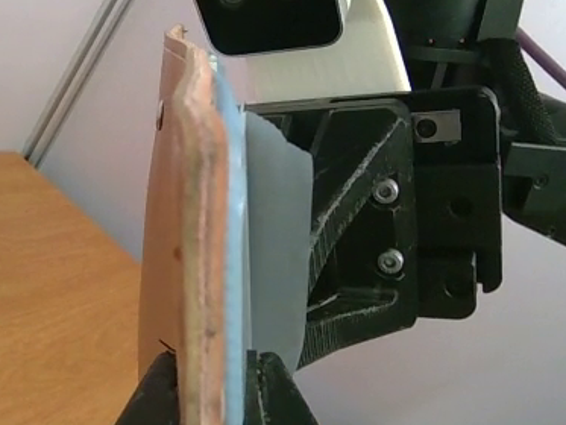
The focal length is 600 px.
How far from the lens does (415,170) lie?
0.618 feet

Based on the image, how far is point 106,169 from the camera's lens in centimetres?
91.9

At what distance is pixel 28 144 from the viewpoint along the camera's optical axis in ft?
3.058

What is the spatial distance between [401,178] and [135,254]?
79.5cm

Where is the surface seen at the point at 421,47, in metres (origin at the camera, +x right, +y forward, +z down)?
(0.054, 0.239, -0.065)

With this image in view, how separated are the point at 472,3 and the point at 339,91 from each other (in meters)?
0.087

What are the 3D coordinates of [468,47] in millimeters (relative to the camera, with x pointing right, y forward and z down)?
(75, 250, -68)

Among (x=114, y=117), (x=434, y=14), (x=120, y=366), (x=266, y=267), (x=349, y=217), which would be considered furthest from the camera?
(x=114, y=117)

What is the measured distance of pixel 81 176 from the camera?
36.81 inches

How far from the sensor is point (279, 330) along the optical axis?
0.414 feet

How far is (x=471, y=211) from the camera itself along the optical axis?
188 millimetres

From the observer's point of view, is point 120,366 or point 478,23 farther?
point 120,366

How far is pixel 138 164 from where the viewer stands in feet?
2.963

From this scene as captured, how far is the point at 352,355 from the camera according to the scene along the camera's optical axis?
2.772 ft

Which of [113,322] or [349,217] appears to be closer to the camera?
[349,217]

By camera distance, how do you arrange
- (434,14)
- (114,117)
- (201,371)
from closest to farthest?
(201,371)
(434,14)
(114,117)

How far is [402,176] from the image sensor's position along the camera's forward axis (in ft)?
0.560

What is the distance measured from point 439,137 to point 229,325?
12.4 centimetres

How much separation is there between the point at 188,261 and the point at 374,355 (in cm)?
79.5

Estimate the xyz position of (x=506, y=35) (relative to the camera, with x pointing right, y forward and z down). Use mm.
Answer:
(92, 254, -74)

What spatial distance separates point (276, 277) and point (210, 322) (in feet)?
0.167

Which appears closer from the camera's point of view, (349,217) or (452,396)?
(349,217)

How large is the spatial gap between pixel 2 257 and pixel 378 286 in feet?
2.012
